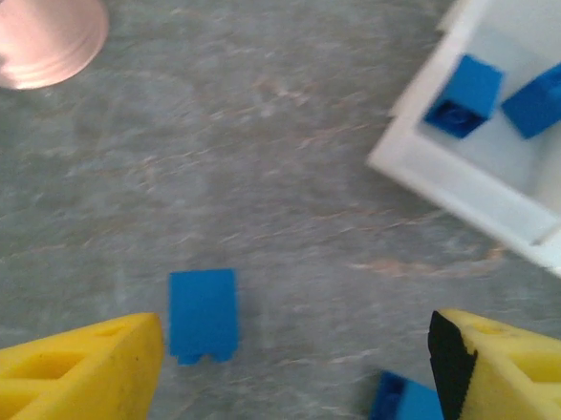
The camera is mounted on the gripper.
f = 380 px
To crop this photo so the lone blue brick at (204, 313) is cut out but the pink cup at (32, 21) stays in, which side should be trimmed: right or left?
right
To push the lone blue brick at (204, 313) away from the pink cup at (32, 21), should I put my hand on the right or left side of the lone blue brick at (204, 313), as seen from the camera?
left
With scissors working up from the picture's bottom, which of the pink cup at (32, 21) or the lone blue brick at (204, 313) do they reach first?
the lone blue brick
